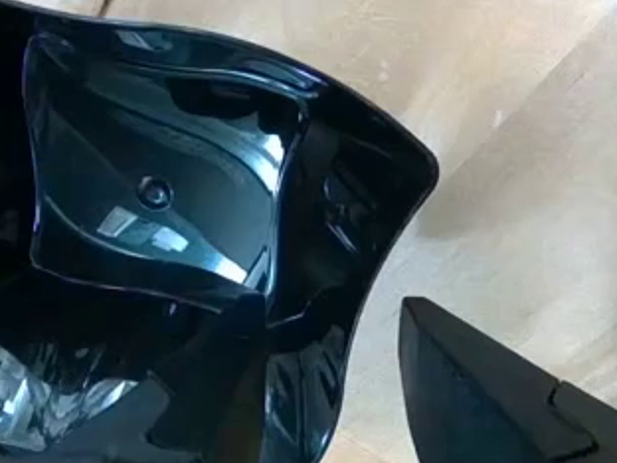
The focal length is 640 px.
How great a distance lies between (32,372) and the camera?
11.6 cm

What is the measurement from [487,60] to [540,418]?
0.205 ft

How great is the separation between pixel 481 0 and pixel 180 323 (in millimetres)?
80

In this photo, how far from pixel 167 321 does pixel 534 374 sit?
0.242 ft

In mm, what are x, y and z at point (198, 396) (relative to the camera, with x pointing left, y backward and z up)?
(12, -69, -18)

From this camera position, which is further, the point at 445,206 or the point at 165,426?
the point at 445,206

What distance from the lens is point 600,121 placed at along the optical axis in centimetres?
11.0

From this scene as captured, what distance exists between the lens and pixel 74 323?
0.406 feet

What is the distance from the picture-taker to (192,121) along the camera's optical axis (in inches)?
4.48

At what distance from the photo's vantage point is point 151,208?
125mm

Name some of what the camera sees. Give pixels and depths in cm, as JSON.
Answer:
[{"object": "held plate", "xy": [123, 234], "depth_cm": 12.8}]

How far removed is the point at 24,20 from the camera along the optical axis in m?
0.11

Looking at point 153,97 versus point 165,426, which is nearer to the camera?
point 165,426

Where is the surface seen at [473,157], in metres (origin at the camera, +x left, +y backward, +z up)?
(-0.030, -0.116, 0.013)

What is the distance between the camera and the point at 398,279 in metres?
0.13

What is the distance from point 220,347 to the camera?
83 millimetres
